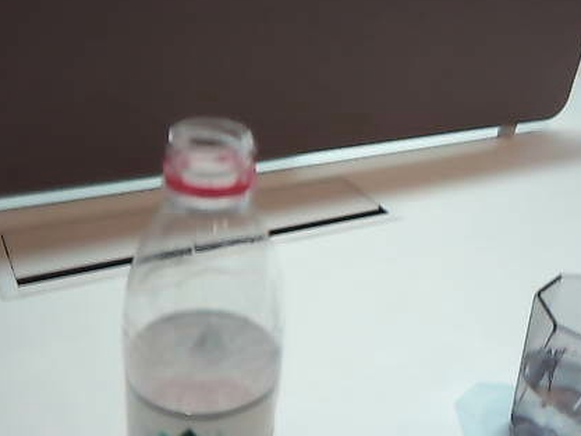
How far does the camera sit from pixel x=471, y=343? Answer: Looking through the camera, pixel x=471, y=343 is about 19.3 inches away.
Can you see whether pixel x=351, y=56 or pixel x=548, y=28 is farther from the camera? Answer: Of pixel x=351, y=56 and pixel x=548, y=28, the more remote from the camera is pixel x=548, y=28.
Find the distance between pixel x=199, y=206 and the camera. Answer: The distance from the camera to pixel x=199, y=206 is 8.2 inches.
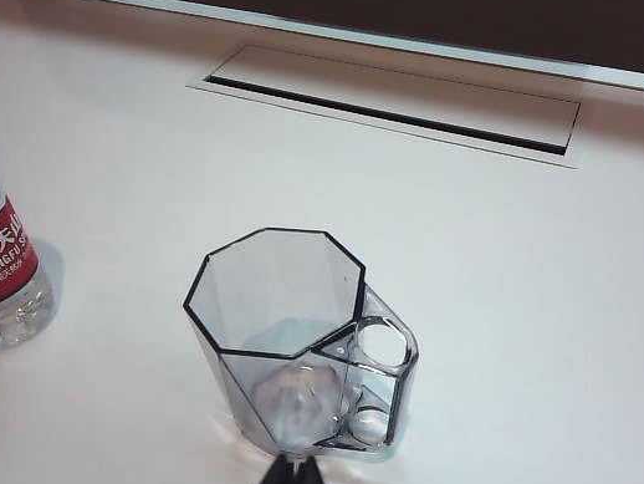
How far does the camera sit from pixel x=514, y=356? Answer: Looking through the camera, pixel x=514, y=356 is about 13.3 inches away.
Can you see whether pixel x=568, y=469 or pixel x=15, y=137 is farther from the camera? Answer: Of pixel x=568, y=469 and pixel x=15, y=137, the more remote from the camera is pixel x=15, y=137.
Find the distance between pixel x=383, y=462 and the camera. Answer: The distance from the camera to pixel x=383, y=462 is 11.6 inches.
